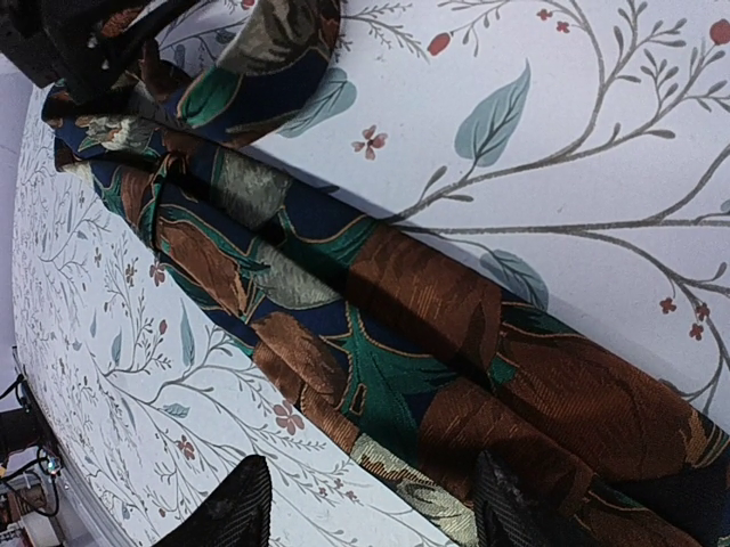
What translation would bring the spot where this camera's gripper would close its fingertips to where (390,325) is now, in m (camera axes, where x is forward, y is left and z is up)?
(0.013, -0.005, 0.037)

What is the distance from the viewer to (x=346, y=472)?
0.12m

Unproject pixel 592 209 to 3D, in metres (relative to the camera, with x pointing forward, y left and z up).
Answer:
(0.085, -0.056, 0.015)

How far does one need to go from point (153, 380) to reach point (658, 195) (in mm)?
237

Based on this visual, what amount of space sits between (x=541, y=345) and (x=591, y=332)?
0.01 meters

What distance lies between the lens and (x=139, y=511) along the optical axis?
23.2 centimetres

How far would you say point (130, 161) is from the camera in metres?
0.17

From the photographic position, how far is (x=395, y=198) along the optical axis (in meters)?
0.11

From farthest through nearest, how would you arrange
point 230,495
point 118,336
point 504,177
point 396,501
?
point 118,336 → point 396,501 → point 504,177 → point 230,495

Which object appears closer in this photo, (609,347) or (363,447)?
(609,347)

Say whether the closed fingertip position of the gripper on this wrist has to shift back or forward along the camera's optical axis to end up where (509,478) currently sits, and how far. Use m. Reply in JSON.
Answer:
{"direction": "back", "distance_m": 0.019}

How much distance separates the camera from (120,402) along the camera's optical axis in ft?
0.73

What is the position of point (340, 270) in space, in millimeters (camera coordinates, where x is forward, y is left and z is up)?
(115, 8, 0)

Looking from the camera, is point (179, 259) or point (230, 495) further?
point (179, 259)

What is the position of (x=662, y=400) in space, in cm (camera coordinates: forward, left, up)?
(7.2, -7.1, -3.1)

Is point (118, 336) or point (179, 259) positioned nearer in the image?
point (179, 259)

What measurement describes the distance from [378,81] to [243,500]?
0.397 ft

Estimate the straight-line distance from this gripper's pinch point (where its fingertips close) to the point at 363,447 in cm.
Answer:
1.8

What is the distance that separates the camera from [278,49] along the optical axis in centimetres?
10.5

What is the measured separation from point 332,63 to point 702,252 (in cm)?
12.6

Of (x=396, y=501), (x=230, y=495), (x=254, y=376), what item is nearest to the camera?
(x=230, y=495)

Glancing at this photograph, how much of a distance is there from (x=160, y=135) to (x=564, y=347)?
18.2 cm

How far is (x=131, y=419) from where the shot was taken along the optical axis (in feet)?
0.70

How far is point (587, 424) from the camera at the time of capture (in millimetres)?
80

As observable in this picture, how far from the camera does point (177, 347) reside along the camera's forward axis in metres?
0.17

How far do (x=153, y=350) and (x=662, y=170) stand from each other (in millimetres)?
231

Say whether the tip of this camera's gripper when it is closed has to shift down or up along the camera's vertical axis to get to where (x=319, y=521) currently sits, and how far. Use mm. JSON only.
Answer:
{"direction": "down", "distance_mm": 49}
